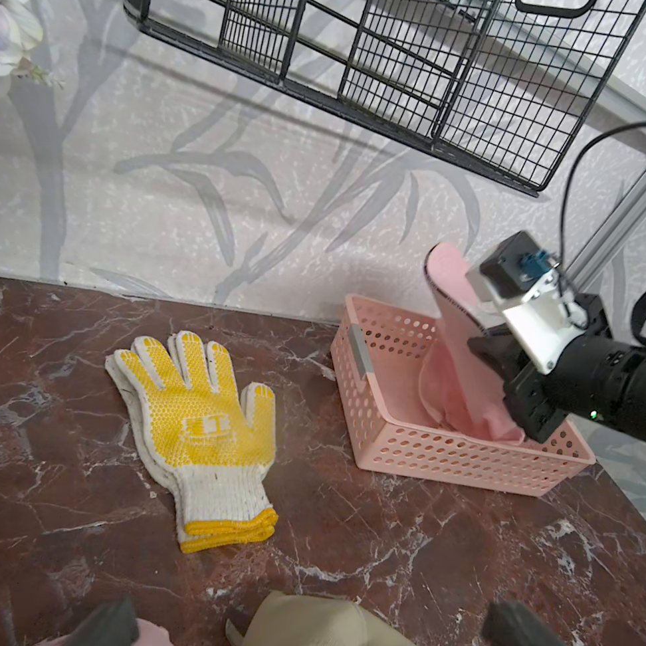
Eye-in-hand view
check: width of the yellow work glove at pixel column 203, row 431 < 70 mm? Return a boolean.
False
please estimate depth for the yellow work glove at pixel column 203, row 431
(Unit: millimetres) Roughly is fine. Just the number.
424
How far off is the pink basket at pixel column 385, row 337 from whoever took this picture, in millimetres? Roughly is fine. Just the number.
624
